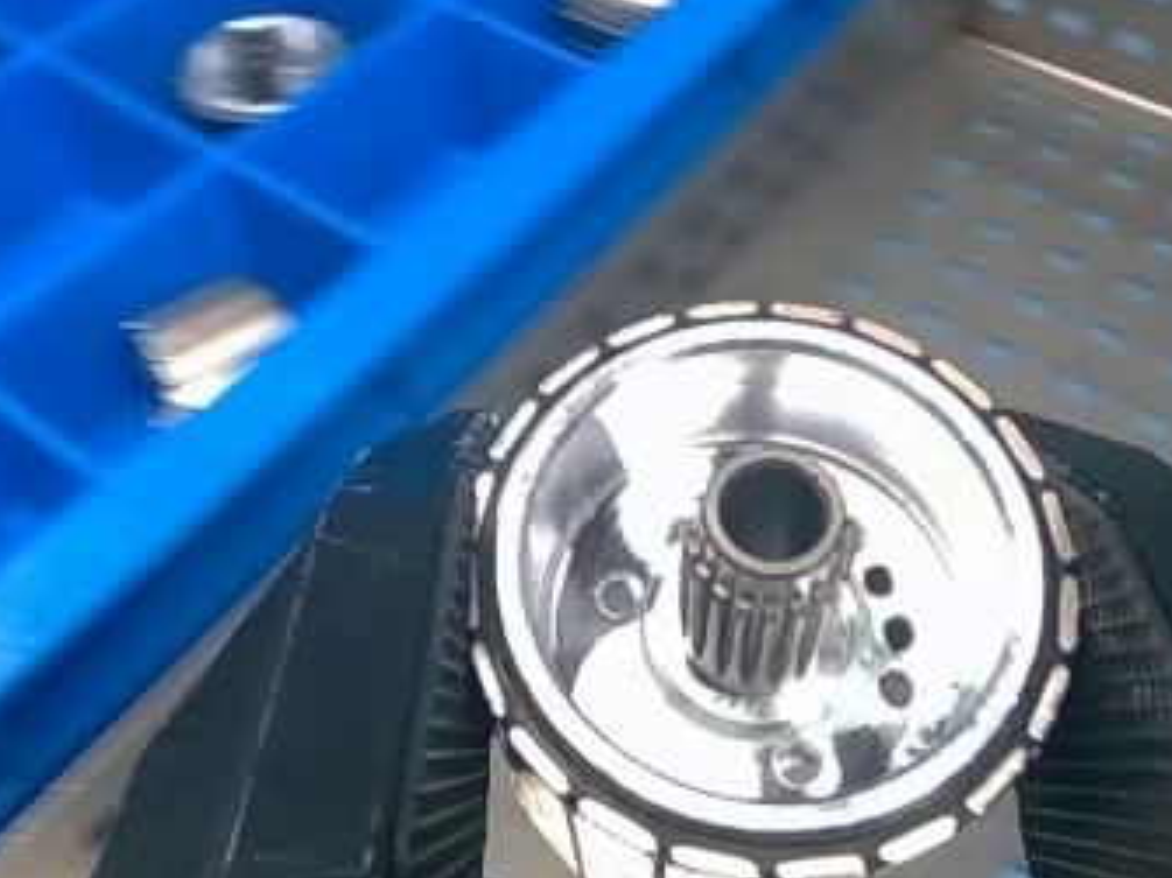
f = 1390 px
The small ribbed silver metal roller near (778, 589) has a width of 35 mm.
